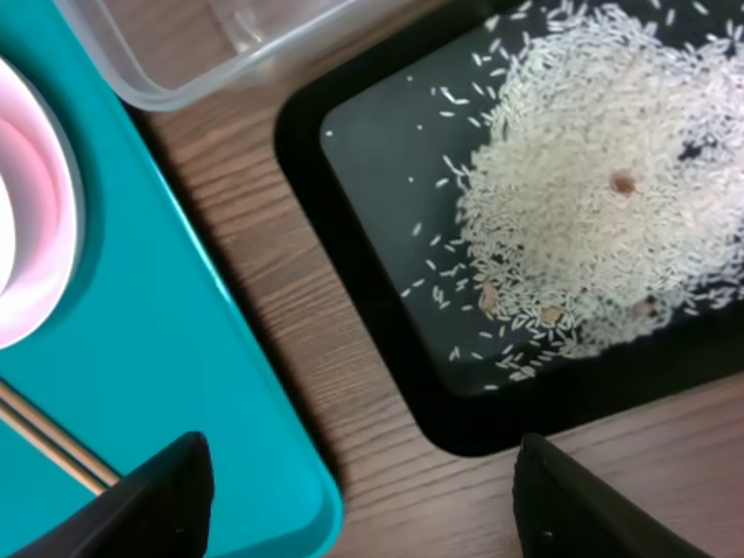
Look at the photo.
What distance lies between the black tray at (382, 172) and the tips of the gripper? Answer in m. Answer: 0.188 metres
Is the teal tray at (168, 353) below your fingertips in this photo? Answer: no
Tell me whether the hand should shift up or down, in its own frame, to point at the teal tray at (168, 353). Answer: down
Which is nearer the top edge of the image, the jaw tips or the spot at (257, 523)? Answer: the jaw tips
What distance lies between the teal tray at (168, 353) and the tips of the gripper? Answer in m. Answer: 0.246 metres
